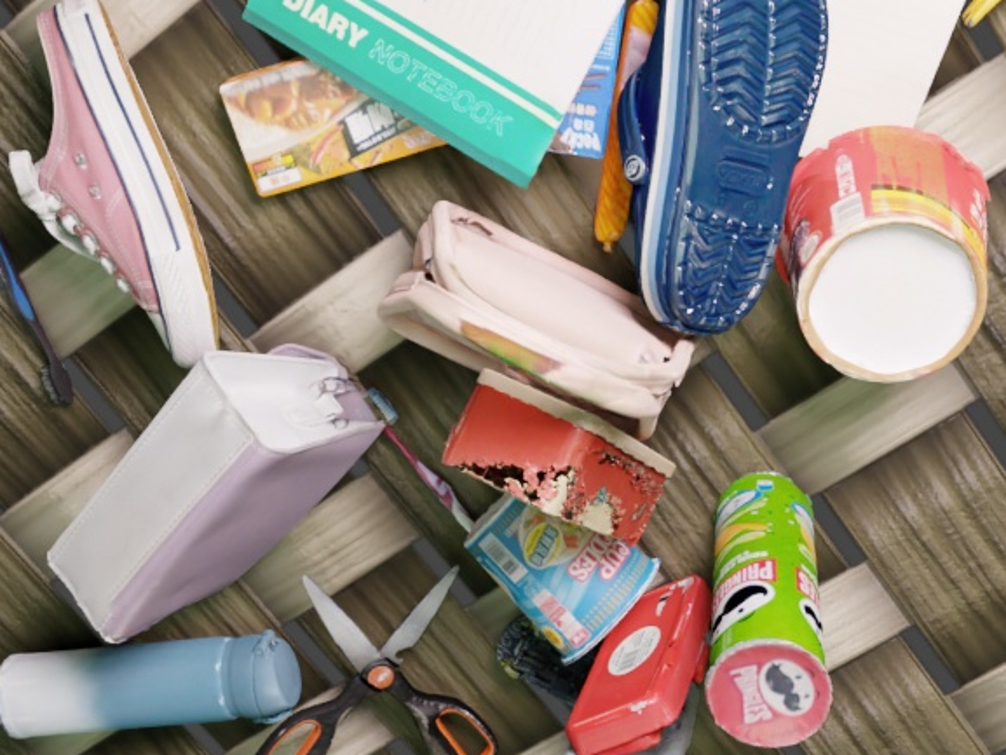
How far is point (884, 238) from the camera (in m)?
0.911
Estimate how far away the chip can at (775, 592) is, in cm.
100.5
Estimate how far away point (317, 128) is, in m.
0.995
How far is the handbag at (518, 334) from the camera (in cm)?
94.7
